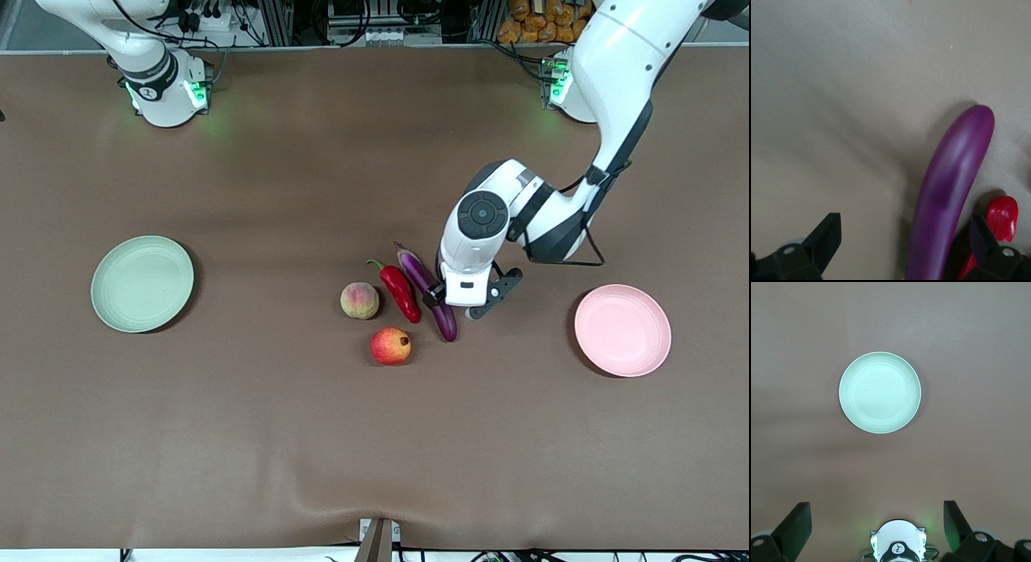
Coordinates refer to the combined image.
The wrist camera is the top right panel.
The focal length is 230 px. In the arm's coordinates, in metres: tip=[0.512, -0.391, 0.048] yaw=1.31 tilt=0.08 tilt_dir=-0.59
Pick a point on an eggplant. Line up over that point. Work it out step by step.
Eggplant: at (950, 192)
Going straight down, the gripper lands at: (911, 197)
Offset right in the picture ≈ 0.033 m
Offset up in the picture ≈ 0.019 m
Picture right, in the arm's axes = (cos(yaw), sin(yaw)) = (cos(1.31), sin(1.31)) = (0.258, 0.966)
Picture up, in the arm's axes = (-sin(yaw), cos(yaw)) = (-0.966, 0.258)
Move = offset right × picture right + offset up × picture up = 0.033 × (0.258, 0.966) + 0.019 × (-0.966, 0.258) = (-0.010, 0.037) m
Target = tip + move = (0.512, -0.391) + (-0.010, 0.037) = (0.502, -0.354) m
Distance to move = √((-0.010)² + 0.037²) = 0.038 m
Lined up already (within 0.02 m)? 0.038 ≥ 0.02, so no
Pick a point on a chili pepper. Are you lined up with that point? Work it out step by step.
Chili pepper: at (1001, 217)
Going straight down, the gripper lands at: (911, 197)
Offset right in the picture ≈ 0.079 m
Offset up in the picture ≈ -0.009 m
Picture right, in the arm's axes = (cos(yaw), sin(yaw)) = (cos(1.31), sin(1.31)) = (0.258, 0.966)
Picture up, in the arm's axes = (-sin(yaw), cos(yaw)) = (-0.966, 0.258)
Move = offset right × picture right + offset up × picture up = 0.079 × (0.258, 0.966) + (-0.009) × (-0.966, 0.258) = (0.029, 0.074) m
Target = tip + move = (0.512, -0.391) + (0.029, 0.074) = (0.541, -0.317) m
Distance to move = √(0.029² + 0.074²) = 0.079 m
Lined up (within 0.02 m)? 0.079 ≥ 0.02, so no
